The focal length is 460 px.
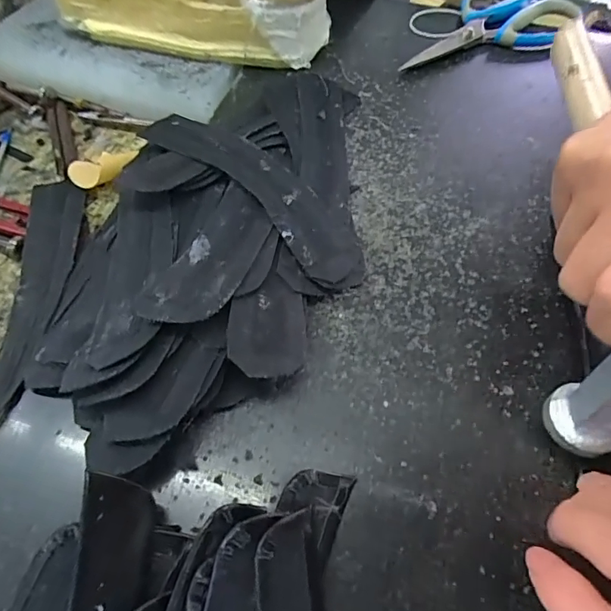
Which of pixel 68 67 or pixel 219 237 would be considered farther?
pixel 68 67

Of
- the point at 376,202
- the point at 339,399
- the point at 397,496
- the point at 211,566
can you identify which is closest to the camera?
the point at 211,566

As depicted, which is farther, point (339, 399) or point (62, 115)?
point (62, 115)

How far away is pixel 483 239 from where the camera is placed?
270mm

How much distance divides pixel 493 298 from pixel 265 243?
0.12m

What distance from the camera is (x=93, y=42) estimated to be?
0.36m

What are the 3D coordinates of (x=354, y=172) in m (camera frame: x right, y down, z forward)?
(0.031, -0.086, 0.297)

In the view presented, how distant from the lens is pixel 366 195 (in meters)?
0.29

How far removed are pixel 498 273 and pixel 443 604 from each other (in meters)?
0.17

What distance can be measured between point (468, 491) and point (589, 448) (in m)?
0.05

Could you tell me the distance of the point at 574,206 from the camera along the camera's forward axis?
0.564 ft

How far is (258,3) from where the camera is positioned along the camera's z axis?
32.1 centimetres

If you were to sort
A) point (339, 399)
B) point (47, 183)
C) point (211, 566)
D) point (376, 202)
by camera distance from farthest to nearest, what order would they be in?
point (47, 183) > point (376, 202) > point (339, 399) > point (211, 566)

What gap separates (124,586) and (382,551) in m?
0.09

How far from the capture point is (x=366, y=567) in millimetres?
172

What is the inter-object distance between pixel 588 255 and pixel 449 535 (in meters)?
0.12

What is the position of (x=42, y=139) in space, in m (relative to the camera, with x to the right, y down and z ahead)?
(-0.196, -0.123, 0.339)

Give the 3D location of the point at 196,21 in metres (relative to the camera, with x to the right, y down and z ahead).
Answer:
(-0.080, -0.208, 0.335)

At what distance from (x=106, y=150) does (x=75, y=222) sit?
81 millimetres

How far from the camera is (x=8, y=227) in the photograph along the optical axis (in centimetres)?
28.6

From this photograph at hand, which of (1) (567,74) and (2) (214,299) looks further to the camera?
(1) (567,74)

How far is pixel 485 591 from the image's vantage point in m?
0.17

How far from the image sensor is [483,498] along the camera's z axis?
0.617ft
